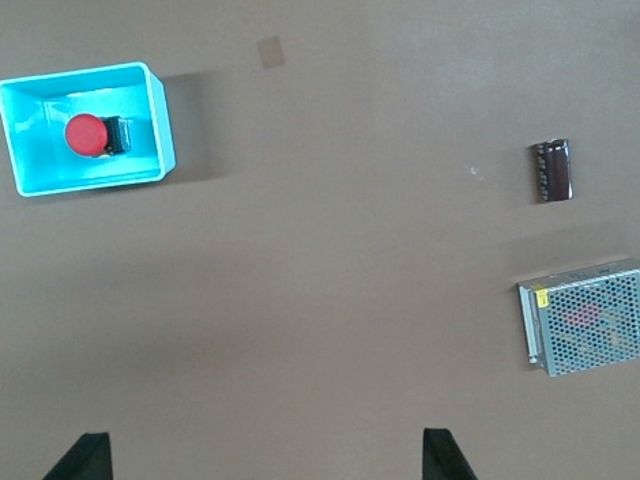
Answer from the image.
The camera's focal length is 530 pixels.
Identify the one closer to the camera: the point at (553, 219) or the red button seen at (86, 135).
red button seen at (86, 135)

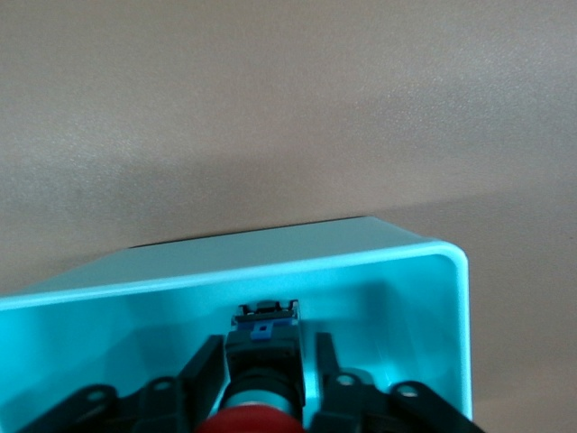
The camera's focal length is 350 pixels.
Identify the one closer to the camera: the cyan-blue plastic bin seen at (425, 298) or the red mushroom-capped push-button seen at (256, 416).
red mushroom-capped push-button

